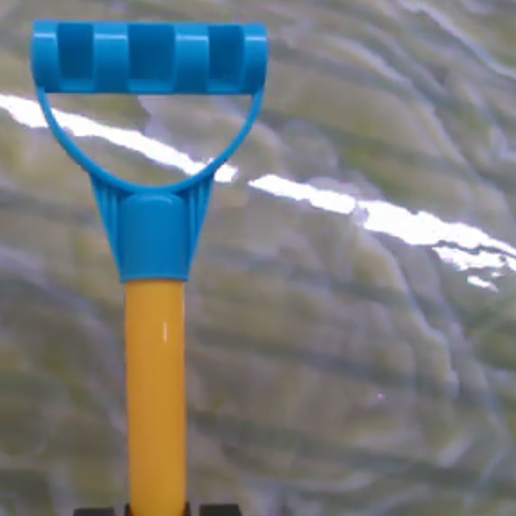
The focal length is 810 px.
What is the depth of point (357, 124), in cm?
41.6
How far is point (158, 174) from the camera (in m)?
0.377
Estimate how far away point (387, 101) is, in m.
0.426
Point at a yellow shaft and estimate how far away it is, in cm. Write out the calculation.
Pixel: (156, 355)
Edges: (127, 413), (184, 412)
Size in pixels = √((184 − 127)² + (413 − 412)²) = 57 px
True size ≈ 1.1 cm
Depth = focal length × true size / size in pixels = 810 × 1.1 / 57 = 15.6 cm
